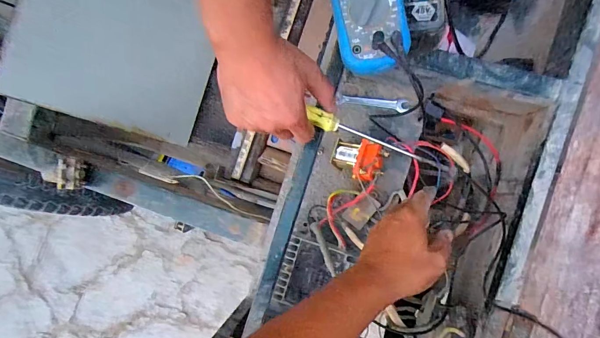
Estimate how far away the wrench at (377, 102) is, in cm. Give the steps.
Edge pixels: (336, 99), (409, 107)
True span across the line of sight ≈ 11.8 cm
Span in pixels = √((409 − 336)² + (107 − 99)²) = 73 px
Focal length ≈ 350 px
Depth = focal length × true span / span in pixels = 350 × 11.8 / 73 = 56.6 cm
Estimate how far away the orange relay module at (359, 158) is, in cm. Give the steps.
Edge pixels: (334, 148), (381, 168)
True span across the line of sight ≈ 8.1 cm
Span in pixels = √((381 − 334)² + (168 − 148)²) = 51 px
Depth = focal length × true span / span in pixels = 350 × 8.1 / 51 = 55.6 cm
